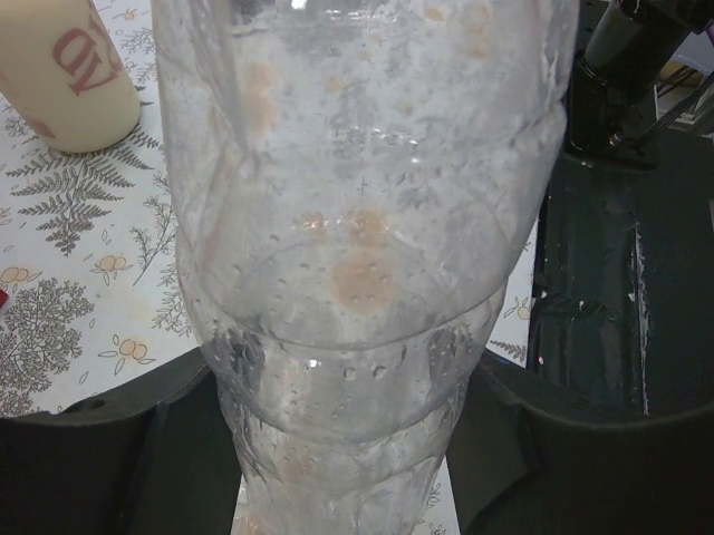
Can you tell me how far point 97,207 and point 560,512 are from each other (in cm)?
32.1

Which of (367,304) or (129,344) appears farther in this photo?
(129,344)

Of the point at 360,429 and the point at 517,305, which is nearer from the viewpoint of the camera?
the point at 360,429

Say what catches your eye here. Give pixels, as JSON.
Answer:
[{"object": "clear bottle", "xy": [357, 201]}]

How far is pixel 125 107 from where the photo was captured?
0.310 meters

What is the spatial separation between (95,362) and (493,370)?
9.43 inches

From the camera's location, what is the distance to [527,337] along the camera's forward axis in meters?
0.269

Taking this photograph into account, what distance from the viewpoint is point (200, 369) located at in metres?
0.095

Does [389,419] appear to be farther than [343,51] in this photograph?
Yes

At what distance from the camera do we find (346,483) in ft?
0.315

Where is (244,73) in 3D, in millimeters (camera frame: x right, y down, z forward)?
(-15, -29, 64)

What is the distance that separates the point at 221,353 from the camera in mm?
85

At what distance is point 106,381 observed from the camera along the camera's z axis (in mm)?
247

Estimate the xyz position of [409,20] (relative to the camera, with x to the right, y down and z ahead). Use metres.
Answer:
(0.009, -0.035, 0.061)

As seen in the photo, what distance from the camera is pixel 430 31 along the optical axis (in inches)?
2.42

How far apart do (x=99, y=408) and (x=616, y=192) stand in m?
0.360

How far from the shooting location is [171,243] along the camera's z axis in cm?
28.9

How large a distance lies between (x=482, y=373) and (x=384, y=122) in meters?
0.058
